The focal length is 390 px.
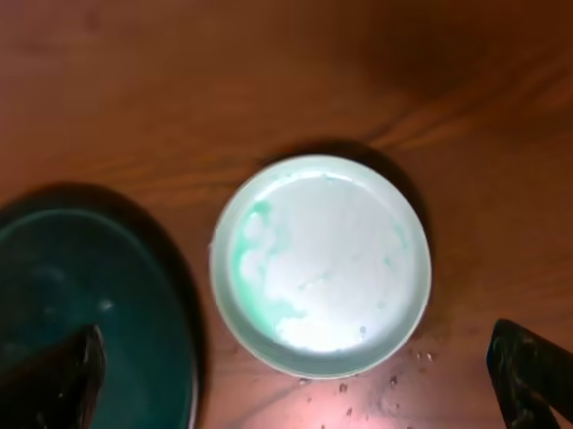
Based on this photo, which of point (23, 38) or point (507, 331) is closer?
point (507, 331)

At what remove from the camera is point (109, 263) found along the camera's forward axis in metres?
0.41

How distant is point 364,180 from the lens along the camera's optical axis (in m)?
0.33

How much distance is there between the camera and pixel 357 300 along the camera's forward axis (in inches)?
13.12

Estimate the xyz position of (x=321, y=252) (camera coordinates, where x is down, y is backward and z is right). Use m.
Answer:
(0.033, -0.343, 0.031)

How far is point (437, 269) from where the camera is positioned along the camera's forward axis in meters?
0.33

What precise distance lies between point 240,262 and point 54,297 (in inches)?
8.89

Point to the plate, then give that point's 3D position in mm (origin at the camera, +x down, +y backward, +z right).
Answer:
(321,265), at (45, -343, 31)

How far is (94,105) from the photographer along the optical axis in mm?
434

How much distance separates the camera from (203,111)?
1.305 feet

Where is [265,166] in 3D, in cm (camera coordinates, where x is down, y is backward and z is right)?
(-4.7, -37.5, -2.0)

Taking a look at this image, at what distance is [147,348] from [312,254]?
193 mm

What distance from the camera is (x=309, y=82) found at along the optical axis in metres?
0.37

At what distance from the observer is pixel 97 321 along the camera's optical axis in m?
0.41

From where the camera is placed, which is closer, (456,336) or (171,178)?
(456,336)

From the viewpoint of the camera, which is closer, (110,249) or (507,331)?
(507,331)

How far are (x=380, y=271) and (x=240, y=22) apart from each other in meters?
0.28

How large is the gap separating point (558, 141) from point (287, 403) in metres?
0.32
